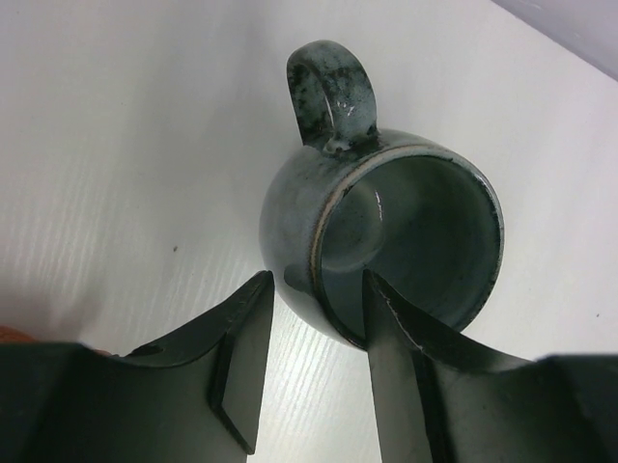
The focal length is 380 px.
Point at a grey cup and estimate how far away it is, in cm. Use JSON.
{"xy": [384, 202], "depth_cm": 19.6}
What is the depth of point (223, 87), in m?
0.184
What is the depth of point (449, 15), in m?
0.212
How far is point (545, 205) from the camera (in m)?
0.255
